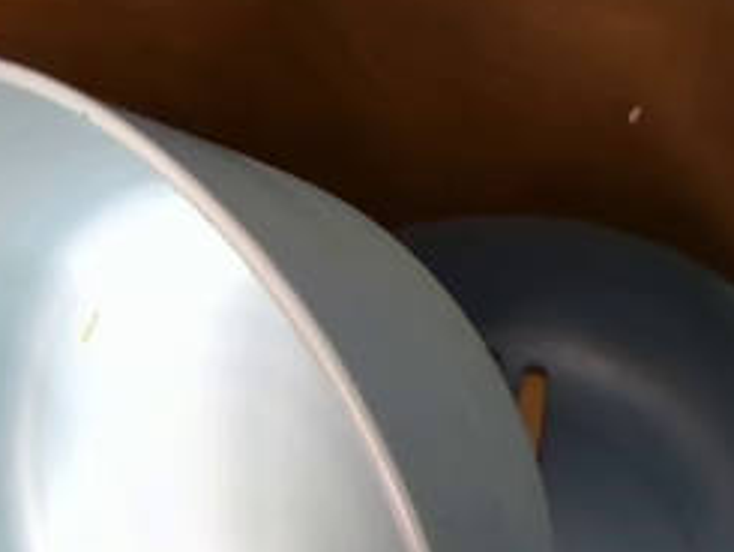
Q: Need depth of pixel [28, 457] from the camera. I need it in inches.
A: 6.3 in
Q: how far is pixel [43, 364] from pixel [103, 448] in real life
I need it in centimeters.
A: 1.6 cm
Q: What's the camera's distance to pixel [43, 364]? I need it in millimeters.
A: 158 mm
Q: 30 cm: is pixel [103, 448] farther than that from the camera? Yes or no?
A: no
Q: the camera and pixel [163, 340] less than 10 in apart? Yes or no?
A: yes
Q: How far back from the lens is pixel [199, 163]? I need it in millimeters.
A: 89 mm
